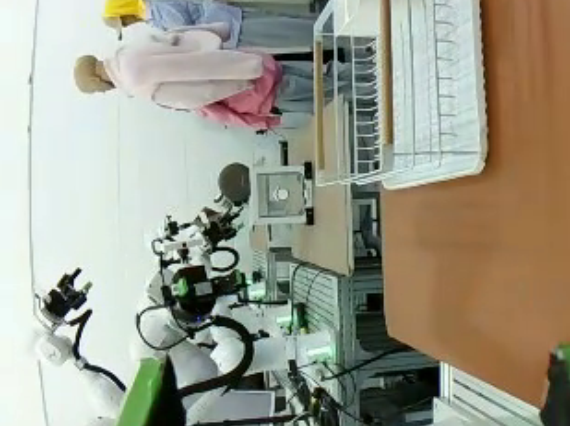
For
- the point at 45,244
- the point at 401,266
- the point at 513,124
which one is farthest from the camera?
the point at 45,244

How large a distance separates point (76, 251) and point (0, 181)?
34.08 inches

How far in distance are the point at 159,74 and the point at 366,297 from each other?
1.297 meters

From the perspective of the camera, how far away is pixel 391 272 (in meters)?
1.283

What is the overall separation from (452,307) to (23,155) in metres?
4.952

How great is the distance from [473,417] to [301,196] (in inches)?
73.73

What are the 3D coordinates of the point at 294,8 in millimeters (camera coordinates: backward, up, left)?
(-5619, 1770, -54)

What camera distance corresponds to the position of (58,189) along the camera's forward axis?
5.289 m

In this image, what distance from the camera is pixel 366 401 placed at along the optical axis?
7.899ft

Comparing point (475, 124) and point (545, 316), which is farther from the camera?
point (475, 124)

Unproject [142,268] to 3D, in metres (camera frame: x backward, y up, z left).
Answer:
(-5.249, -0.438, 1.138)

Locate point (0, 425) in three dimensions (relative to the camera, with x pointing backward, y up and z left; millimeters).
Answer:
(-4980, -1718, 2367)

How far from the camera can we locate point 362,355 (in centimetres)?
216.9

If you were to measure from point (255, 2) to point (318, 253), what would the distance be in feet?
11.923

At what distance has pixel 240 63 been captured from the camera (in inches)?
111.55

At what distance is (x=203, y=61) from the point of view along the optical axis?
2.808 meters

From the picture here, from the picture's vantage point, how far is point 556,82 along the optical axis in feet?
2.192

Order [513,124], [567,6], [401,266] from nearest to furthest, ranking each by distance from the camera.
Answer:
[567,6], [513,124], [401,266]

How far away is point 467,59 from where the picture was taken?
0.889 metres

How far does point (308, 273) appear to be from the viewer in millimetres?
2629

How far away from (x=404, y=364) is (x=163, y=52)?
1643mm

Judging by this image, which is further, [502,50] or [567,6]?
[502,50]

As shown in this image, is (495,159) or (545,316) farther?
(495,159)
